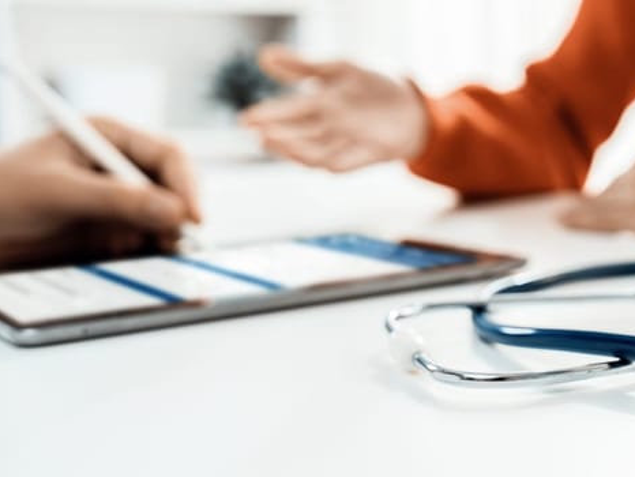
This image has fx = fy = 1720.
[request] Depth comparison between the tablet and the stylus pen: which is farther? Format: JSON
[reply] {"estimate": "stylus pen"}
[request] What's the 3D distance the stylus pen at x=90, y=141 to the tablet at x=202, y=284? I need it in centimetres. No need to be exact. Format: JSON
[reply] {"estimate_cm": 17}
